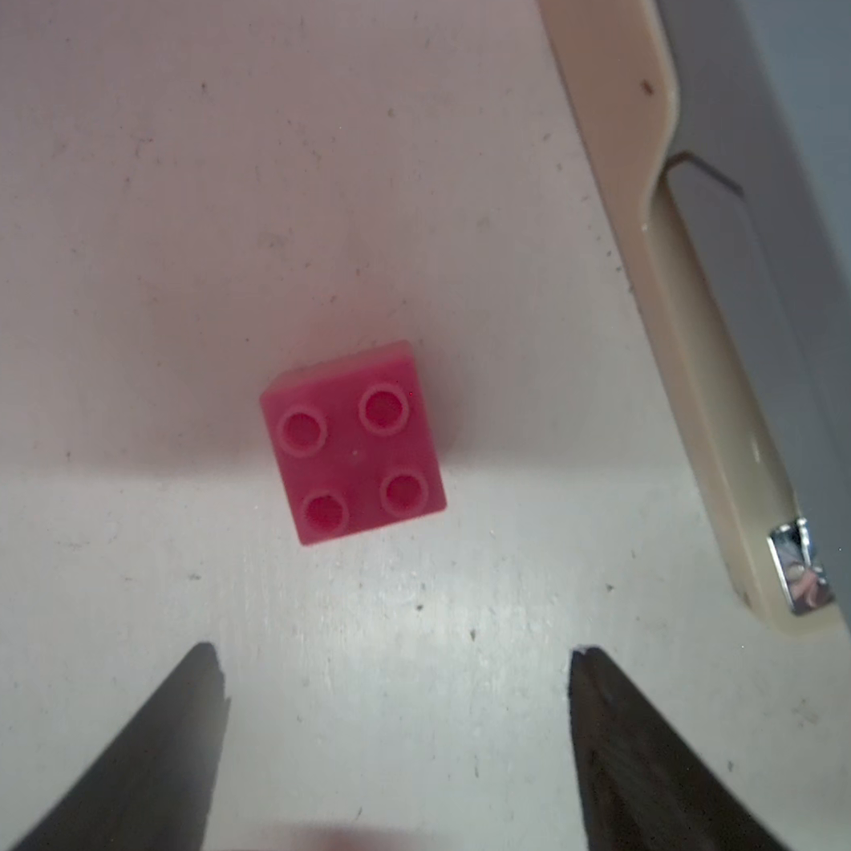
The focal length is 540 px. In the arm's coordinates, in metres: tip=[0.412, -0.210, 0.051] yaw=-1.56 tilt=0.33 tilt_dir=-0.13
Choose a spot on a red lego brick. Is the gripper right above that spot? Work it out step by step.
Red lego brick: at (346, 418)
Spot straight below the gripper: (381, 566)
Offset right in the image ≈ -0.008 m
Offset up in the image ≈ 0.039 m
Image right, in the arm's axes = (cos(yaw), sin(yaw)) = (cos(-1.56), sin(-1.56)) = (0.011, -1.000)
Image up, in the arm's axes = (-sin(yaw), cos(yaw)) = (1.000, 0.011)
Move = offset right × image right + offset up × image up = -0.008 × (0.011, -1.000) + 0.039 × (1.000, 0.011) = (0.039, 0.008) m
Target = tip + move = (0.412, -0.210) + (0.039, 0.008) = (0.451, -0.202) m
Distance to move = √(0.039² + 0.008²) = 0.040 m
Lined up (within 0.02 m)? 0.040 ≥ 0.02, so no
